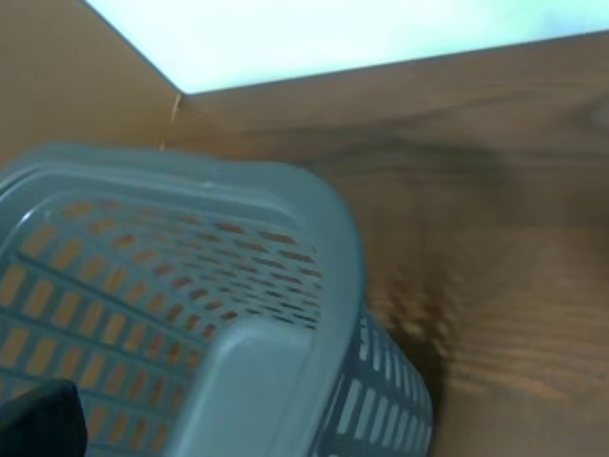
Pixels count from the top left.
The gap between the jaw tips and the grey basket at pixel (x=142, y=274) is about 16.2 inches.
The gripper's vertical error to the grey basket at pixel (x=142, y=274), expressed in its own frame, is 7.2 inches down.
